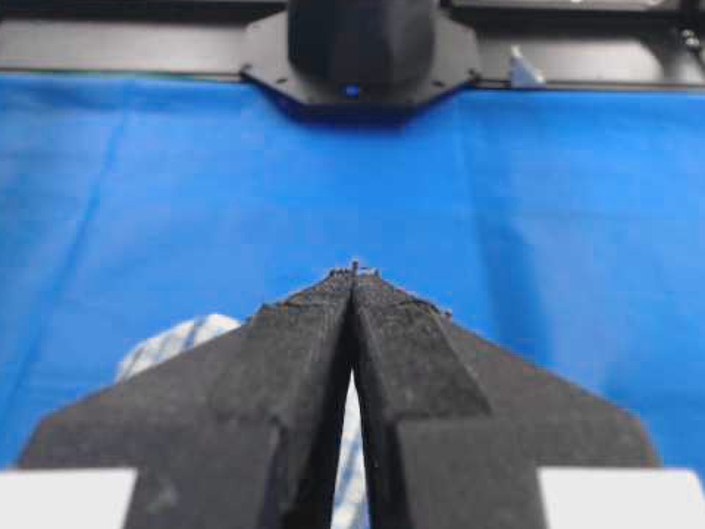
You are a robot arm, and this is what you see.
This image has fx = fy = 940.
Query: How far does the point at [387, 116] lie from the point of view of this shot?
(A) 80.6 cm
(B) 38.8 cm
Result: (A) 80.6 cm
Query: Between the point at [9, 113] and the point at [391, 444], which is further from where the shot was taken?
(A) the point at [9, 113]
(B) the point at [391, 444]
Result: (A) the point at [9, 113]
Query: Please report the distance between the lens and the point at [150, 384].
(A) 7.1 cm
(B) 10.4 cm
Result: (B) 10.4 cm
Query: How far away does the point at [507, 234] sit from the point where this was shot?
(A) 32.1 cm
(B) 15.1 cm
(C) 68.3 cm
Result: (C) 68.3 cm
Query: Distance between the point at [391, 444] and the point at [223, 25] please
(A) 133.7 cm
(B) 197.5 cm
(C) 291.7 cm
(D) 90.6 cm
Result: (D) 90.6 cm
